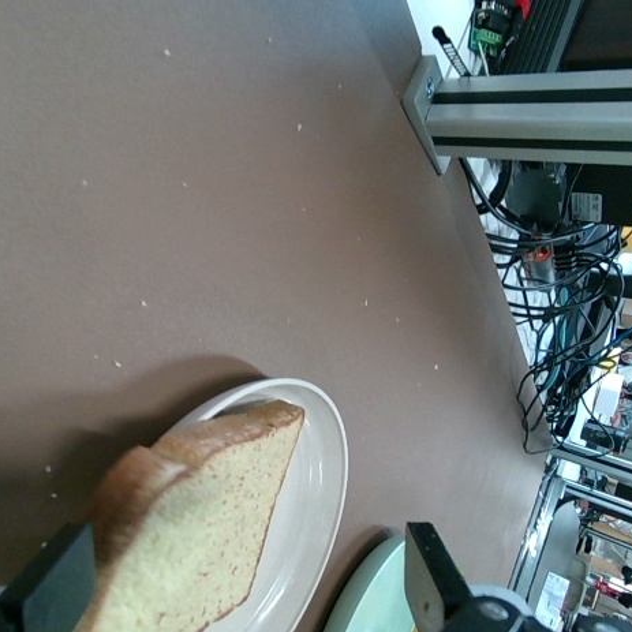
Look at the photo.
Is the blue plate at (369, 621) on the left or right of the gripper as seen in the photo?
Right
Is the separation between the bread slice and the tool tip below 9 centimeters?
Yep
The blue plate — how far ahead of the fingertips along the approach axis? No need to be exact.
33 centimeters
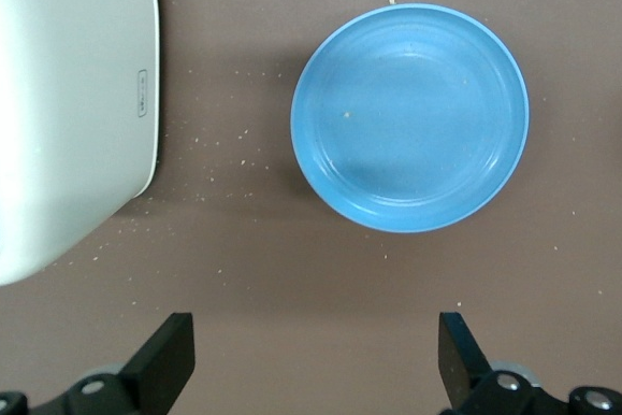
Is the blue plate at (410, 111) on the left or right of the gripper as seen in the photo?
Right
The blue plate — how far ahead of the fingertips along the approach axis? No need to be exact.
21 centimeters
